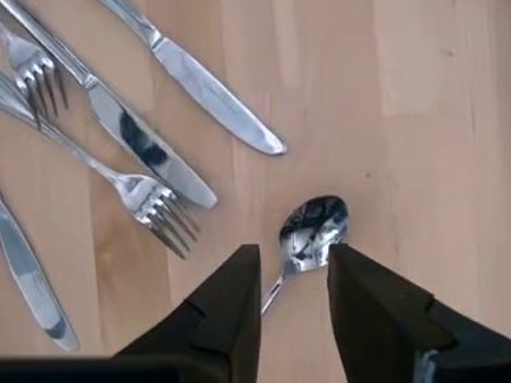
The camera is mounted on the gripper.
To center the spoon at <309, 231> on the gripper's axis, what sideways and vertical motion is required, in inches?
Shift 0.9 in to the right and 2.3 in down.
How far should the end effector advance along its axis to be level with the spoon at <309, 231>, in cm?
It's 14.3 cm.
